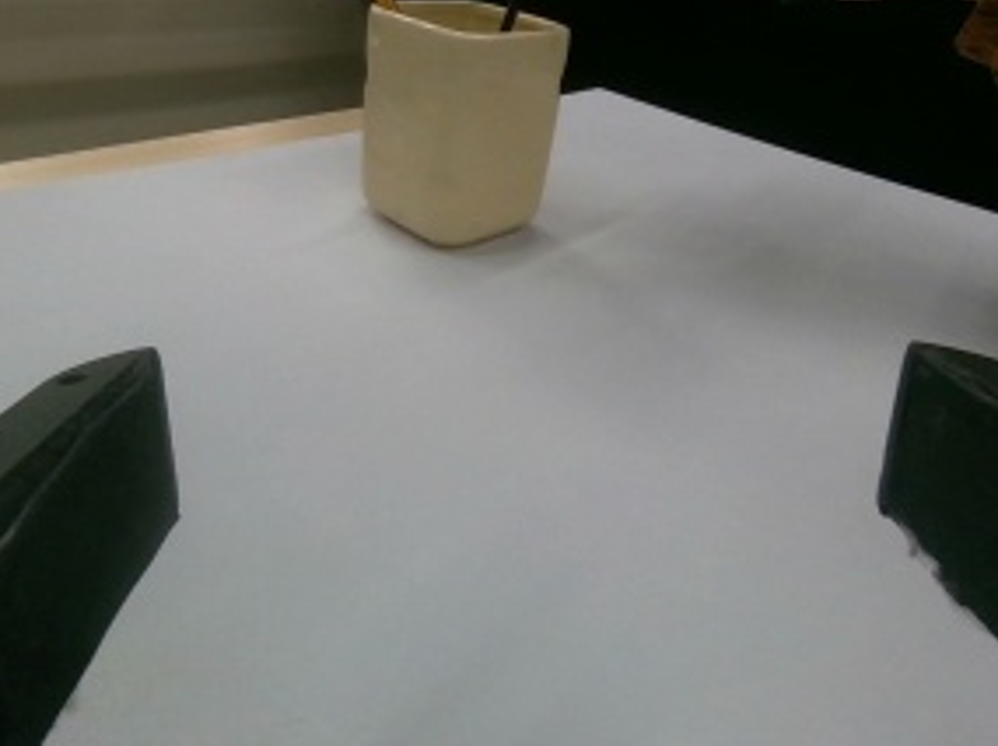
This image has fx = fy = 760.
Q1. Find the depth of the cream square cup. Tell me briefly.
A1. The camera is 34.8 cm from the cream square cup.

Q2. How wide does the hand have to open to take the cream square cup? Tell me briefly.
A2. Probably around 9.6 cm.

